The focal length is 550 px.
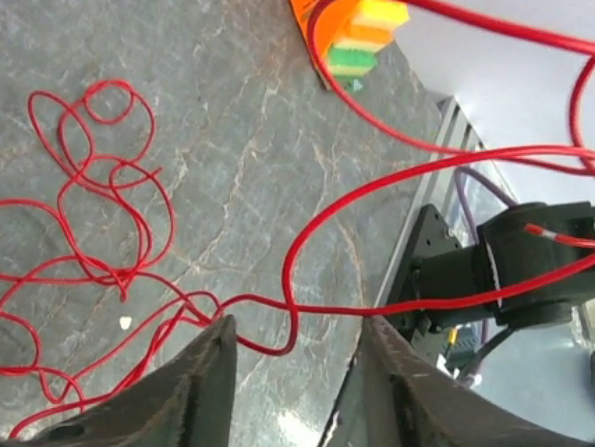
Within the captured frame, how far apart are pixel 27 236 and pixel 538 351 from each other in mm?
589

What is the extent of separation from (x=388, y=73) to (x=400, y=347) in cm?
49.8

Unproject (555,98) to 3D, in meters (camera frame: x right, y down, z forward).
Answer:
(0.305, -0.148, 0.650)

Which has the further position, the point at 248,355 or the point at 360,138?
the point at 360,138

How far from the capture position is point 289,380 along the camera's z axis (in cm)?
33.9

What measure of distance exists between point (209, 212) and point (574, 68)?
489 millimetres

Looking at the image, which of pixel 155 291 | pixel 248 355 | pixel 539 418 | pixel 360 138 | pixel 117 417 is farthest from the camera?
pixel 539 418

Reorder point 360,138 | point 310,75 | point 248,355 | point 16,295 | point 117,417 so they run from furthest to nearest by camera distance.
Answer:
point 360,138 > point 310,75 > point 248,355 > point 16,295 > point 117,417

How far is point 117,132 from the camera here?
306 mm

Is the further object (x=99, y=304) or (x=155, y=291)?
(x=155, y=291)

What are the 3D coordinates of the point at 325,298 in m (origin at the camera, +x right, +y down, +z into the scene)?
(0.020, 0.054, 0.391)

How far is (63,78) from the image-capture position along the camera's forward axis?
29.2cm

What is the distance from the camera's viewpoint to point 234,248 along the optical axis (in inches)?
13.44

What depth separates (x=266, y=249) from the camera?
1.189 feet

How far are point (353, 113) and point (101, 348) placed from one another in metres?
0.322

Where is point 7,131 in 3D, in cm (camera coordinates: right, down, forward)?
(-13.6, -4.3, 26.0)

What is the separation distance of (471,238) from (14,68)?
1.559 ft

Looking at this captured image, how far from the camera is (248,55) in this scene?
1.355ft

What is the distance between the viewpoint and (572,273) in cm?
36.9

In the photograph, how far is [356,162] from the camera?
0.475 m

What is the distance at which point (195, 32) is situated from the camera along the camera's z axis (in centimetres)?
37.8

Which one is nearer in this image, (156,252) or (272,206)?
(156,252)

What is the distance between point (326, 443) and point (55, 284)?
196 mm
